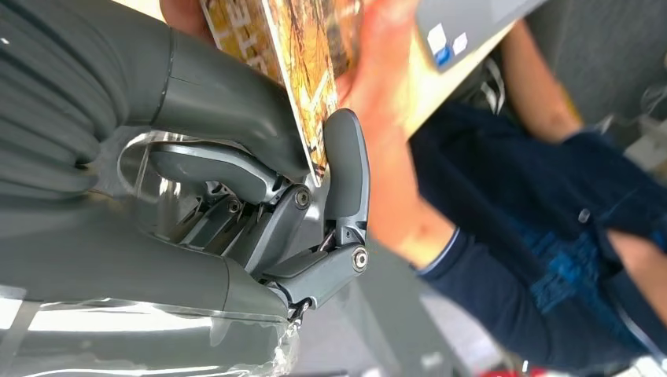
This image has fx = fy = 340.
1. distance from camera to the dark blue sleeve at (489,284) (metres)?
0.386 m
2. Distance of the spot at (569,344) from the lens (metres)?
0.388 m
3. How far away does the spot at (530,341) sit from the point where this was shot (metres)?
0.391 m
